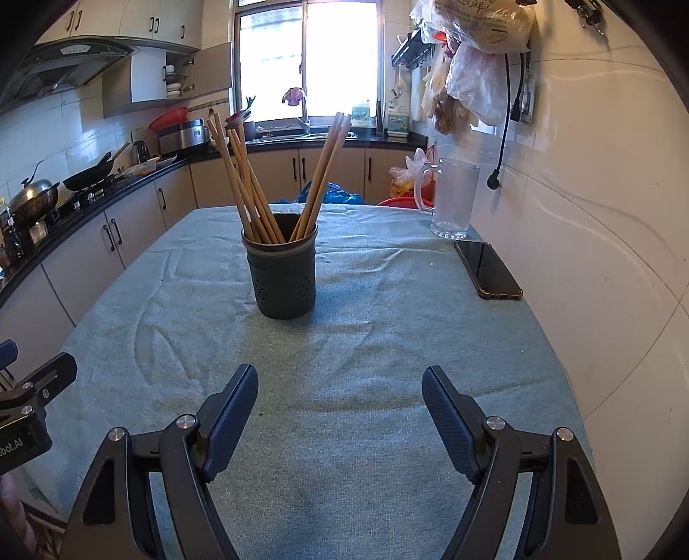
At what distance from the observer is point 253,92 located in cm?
151.7

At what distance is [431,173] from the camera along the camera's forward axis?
112.9 cm

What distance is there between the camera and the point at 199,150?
134.6 cm

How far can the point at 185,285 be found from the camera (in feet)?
1.163

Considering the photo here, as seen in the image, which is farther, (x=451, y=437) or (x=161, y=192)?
(x=161, y=192)

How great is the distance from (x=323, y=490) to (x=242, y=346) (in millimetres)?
172

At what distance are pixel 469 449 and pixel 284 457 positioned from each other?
0.535ft

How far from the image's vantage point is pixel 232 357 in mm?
258

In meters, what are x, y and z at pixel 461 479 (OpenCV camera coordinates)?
(0.098, 0.146, 0.159)

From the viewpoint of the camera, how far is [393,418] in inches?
8.27

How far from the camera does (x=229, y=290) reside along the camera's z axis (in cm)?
34.5

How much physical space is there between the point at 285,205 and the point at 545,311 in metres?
0.632

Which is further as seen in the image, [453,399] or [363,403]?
[363,403]

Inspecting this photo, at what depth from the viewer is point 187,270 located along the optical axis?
1.259 feet

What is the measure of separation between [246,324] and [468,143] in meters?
0.900

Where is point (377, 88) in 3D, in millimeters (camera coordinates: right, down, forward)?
(273, -1532, 1476)

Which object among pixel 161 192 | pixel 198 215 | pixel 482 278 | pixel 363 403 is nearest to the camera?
pixel 363 403

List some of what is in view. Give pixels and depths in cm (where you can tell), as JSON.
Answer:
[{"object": "wooden chopsticks", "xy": [254, 190], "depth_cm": 26.6}, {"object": "green cloth", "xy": [366, 345], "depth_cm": 27.7}, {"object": "dark utensil holder", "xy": [282, 278], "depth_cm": 26.8}, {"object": "black phone", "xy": [487, 269], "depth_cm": 38.1}, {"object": "bright window", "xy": [308, 60]}, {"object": "clear glass mug", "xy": [454, 200]}]
